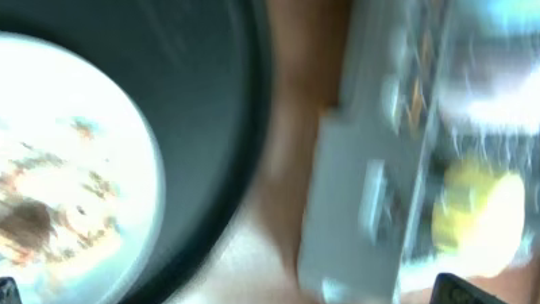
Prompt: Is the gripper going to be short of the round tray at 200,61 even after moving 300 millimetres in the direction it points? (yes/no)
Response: No

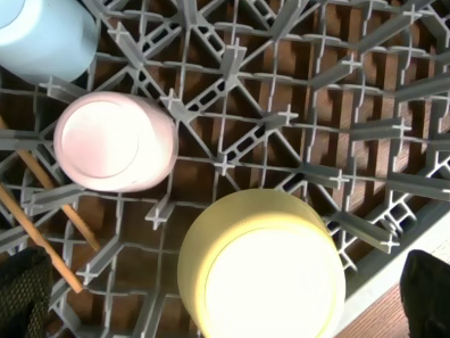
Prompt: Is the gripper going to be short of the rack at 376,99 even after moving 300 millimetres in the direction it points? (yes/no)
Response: No

